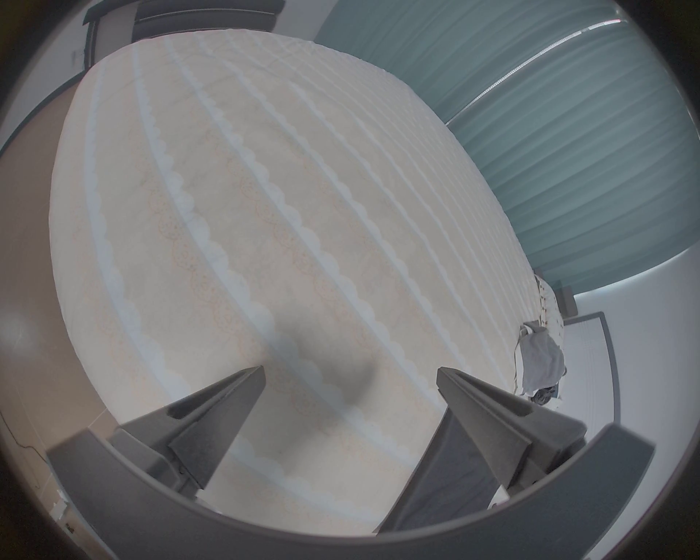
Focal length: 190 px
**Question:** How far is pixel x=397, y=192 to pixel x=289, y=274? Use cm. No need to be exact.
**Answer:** 21 cm

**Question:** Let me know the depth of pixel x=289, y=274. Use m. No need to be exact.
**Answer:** 0.15 m

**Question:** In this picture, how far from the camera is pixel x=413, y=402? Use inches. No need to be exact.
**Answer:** 7 in

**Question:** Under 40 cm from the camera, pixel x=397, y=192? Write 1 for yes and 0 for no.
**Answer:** 1

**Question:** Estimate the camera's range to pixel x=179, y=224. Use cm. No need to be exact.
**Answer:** 11 cm

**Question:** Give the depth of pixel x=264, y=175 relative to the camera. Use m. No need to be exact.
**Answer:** 0.16 m

